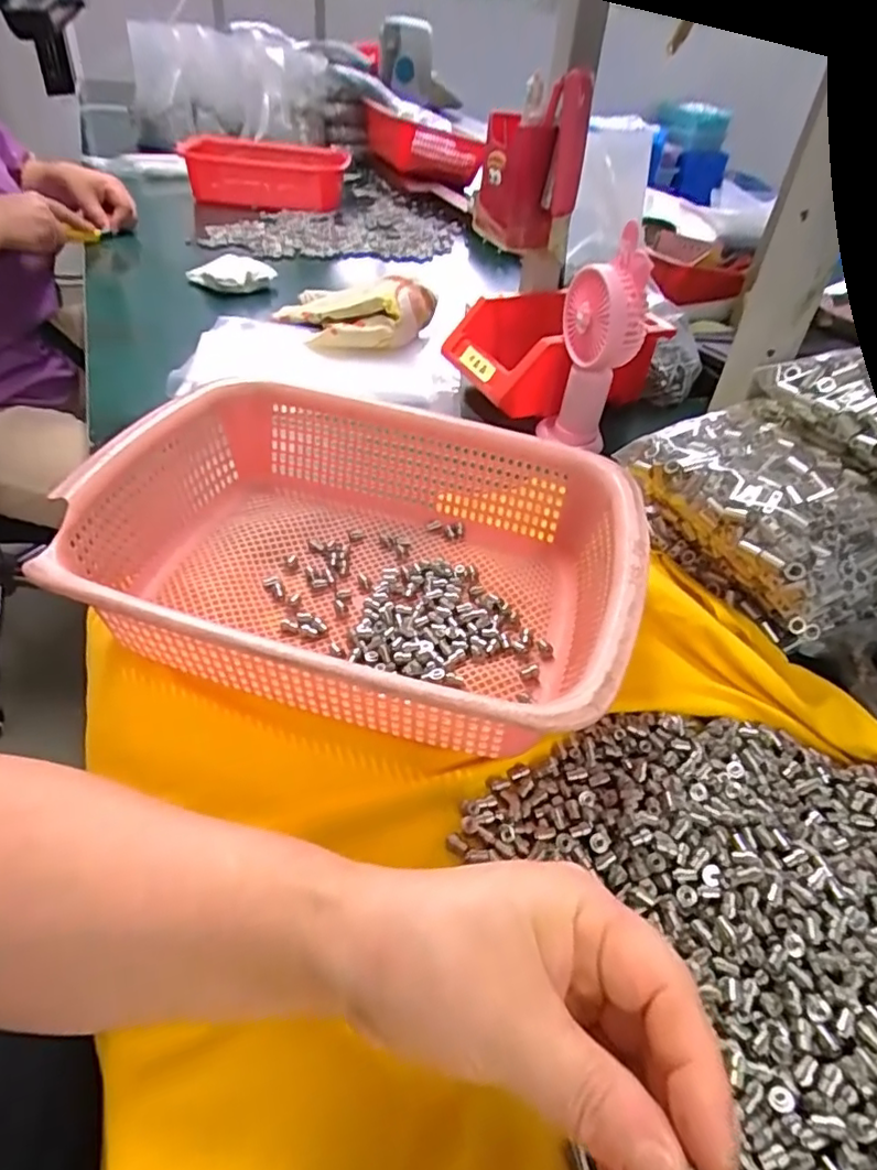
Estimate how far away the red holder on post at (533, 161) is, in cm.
59.8
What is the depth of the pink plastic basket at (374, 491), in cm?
37.2
